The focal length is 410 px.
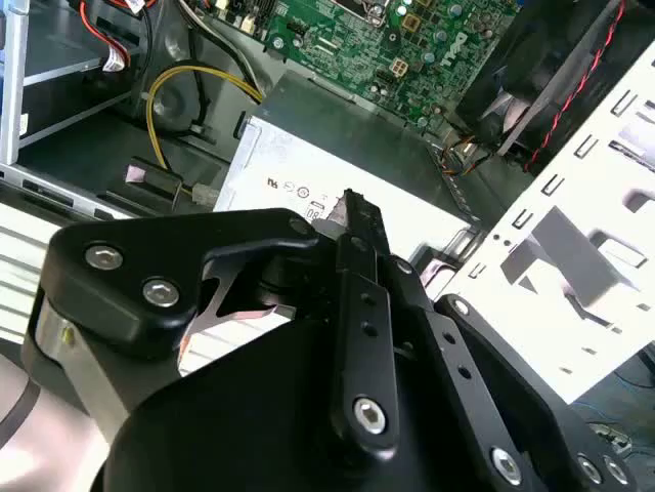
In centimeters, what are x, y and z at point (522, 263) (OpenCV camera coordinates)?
(18.6, 2.0, 38.4)

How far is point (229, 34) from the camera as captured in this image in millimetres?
313

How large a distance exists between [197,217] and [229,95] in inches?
10.78

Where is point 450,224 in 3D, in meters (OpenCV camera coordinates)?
(0.070, -0.010, 0.227)

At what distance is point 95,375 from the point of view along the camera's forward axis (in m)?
0.071

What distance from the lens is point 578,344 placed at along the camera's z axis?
0.485m

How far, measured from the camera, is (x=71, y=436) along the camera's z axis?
1.298ft

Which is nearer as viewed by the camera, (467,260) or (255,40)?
(467,260)

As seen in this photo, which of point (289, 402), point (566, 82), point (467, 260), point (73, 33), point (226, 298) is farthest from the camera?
point (73, 33)

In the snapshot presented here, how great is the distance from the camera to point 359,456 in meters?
0.061

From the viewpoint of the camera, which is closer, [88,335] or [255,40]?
[88,335]

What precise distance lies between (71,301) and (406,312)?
76mm

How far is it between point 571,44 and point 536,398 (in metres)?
0.184

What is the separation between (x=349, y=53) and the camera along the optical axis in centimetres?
31.2

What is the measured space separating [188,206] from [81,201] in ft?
0.256

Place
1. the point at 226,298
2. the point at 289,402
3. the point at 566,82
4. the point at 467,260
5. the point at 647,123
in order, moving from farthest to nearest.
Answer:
the point at 647,123 → the point at 467,260 → the point at 566,82 → the point at 226,298 → the point at 289,402

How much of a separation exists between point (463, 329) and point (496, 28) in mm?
275

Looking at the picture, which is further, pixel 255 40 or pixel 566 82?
pixel 255 40

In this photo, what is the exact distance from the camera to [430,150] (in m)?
0.326

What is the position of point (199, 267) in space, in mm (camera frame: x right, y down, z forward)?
(-27, 5, 86)

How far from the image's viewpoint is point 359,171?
213 mm

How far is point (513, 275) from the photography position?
0.389m

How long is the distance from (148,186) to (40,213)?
6.0 cm
